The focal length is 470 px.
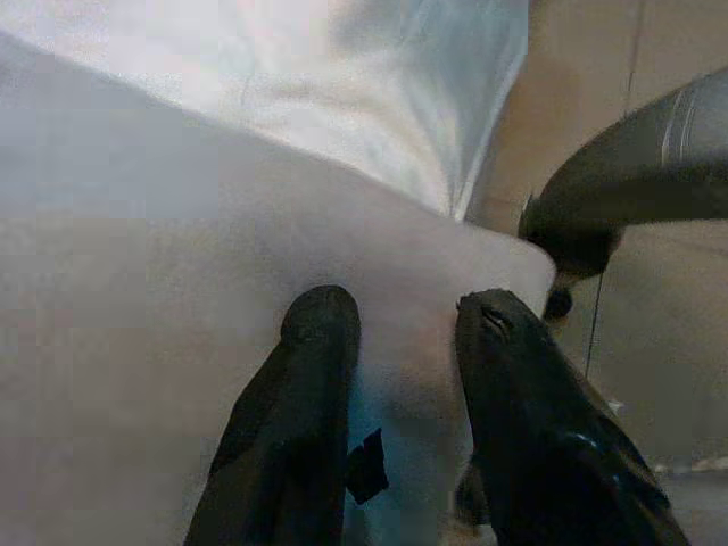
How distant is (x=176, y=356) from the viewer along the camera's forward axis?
0.299 ft

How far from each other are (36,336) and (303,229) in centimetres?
5.6

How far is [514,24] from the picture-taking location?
29.5 centimetres

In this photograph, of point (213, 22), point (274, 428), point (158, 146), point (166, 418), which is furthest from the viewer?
point (213, 22)

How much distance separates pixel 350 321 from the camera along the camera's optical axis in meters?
0.088

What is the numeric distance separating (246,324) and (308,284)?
0.016 m

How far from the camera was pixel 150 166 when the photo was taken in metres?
0.104

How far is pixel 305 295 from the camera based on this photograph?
0.296ft

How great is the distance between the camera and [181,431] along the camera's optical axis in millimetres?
86

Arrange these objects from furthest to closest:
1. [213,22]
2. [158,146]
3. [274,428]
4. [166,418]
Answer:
[213,22] → [158,146] → [166,418] → [274,428]

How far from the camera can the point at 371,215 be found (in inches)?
4.44

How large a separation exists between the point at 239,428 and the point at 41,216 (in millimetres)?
65

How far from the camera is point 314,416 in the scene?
0.216 feet

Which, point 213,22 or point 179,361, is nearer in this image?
point 179,361

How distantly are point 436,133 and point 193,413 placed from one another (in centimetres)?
19.7

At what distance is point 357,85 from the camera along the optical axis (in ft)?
0.748

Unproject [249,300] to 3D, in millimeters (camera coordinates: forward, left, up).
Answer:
(99, 25, -5)

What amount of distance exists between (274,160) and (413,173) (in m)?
0.129

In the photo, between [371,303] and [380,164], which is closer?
[371,303]

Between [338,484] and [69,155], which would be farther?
[69,155]

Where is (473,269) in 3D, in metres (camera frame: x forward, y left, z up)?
(0.115, -0.026, 0.002)

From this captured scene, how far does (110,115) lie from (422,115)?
165 mm

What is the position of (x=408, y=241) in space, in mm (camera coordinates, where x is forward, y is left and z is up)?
(112, -10, 8)
